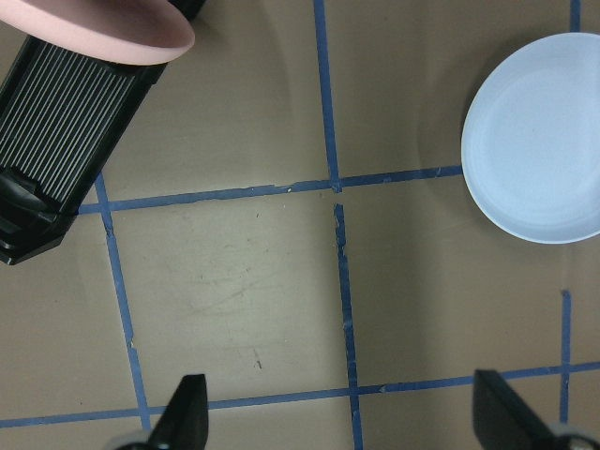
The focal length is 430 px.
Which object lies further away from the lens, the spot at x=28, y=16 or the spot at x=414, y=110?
spot at x=414, y=110
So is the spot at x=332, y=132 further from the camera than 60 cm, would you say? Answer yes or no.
No.
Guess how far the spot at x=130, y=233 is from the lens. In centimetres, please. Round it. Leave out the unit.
45
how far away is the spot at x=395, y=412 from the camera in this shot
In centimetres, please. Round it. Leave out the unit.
50
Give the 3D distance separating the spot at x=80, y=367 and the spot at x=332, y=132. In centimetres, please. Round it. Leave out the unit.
38
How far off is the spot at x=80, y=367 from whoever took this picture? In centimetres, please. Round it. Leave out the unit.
48
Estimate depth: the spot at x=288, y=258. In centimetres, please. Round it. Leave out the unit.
46
